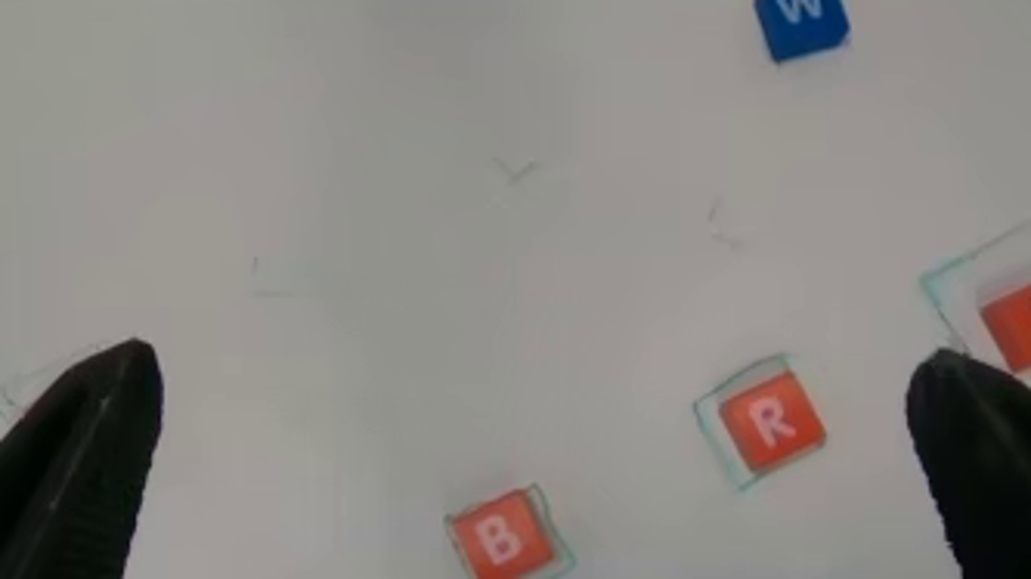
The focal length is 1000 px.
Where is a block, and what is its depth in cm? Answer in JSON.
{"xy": [800, 10], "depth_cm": 41.2}
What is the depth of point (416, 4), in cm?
43.4
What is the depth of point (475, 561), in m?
0.381
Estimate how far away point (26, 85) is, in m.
0.433
